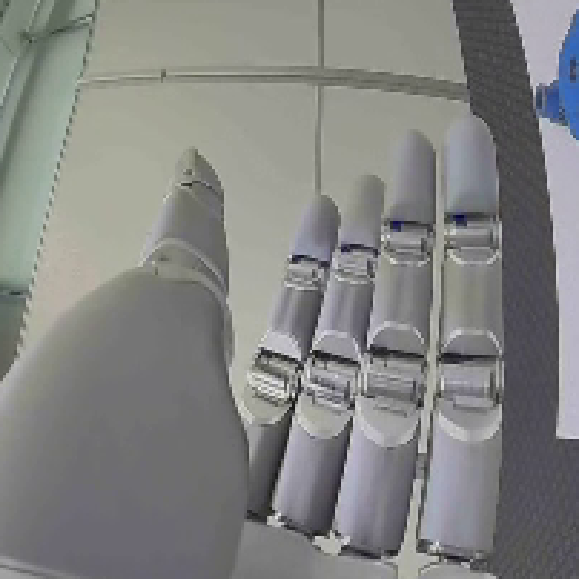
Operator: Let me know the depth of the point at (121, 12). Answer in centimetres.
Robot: 112.1 cm
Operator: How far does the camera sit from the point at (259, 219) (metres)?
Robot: 0.979 m
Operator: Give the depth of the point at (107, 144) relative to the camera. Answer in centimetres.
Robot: 105.5 cm
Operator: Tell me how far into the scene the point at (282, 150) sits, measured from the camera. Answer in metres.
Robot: 1.001 m
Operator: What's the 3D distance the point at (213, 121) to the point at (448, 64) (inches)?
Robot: 26.5 in
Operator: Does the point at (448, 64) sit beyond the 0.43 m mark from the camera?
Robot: yep
